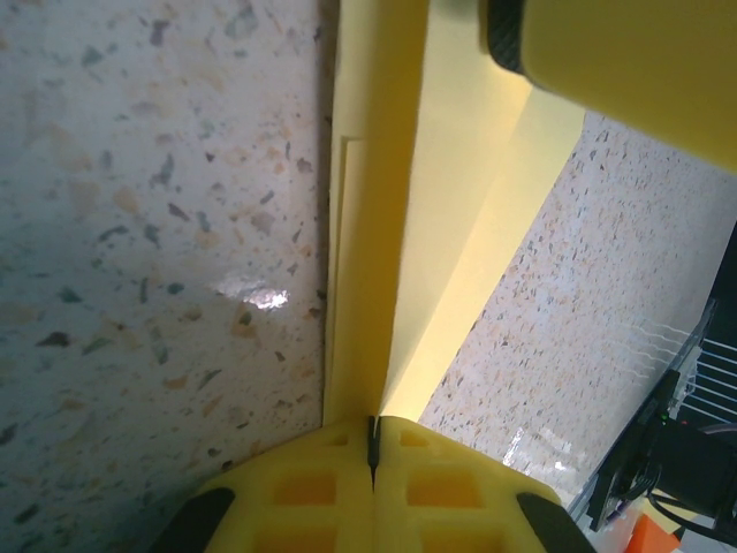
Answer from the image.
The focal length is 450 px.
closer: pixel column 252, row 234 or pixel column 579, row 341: Pixel column 252, row 234
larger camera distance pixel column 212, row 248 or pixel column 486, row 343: Pixel column 486, row 343
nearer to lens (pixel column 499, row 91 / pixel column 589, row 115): Pixel column 499, row 91
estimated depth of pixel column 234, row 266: 6.1 cm
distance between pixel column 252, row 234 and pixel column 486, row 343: 8.4 cm
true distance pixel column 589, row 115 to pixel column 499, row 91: 6.4 cm
